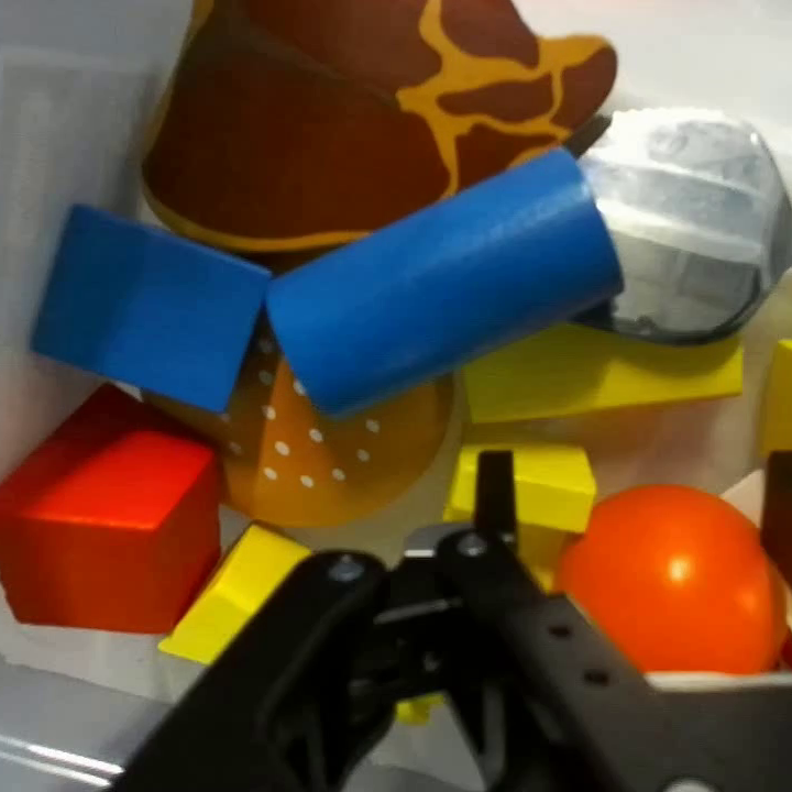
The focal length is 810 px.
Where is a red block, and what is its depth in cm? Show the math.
Pixel: (107, 517)
Opposite edges: (18, 621), (205, 441)
Span in the image = √((205 − 18)² + (621 − 441)²) = 260 px
Real span ≈ 5.2 cm
Depth = focal length × real span ÷ span in the image = 810 × 5.2 ÷ 260 = 16.2 cm
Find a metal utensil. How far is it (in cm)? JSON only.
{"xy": [688, 220], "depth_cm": 15.7}
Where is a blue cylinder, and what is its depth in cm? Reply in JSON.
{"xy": [447, 279], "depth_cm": 13.5}
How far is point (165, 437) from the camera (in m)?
0.167
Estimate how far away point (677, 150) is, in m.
0.158
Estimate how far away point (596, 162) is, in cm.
15.7
